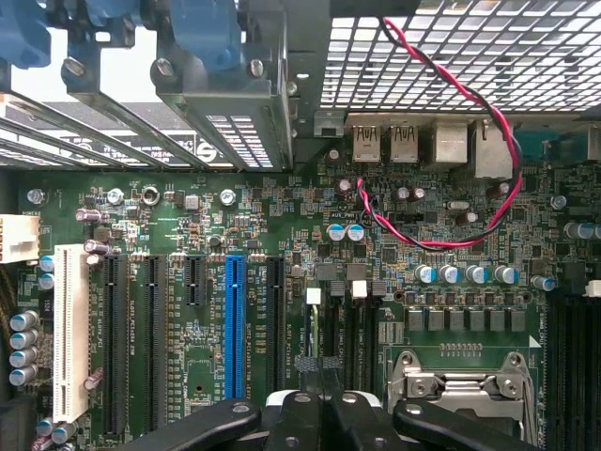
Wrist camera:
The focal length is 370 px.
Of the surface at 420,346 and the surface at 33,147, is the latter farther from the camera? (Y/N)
N
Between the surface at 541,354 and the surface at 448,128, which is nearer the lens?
the surface at 448,128
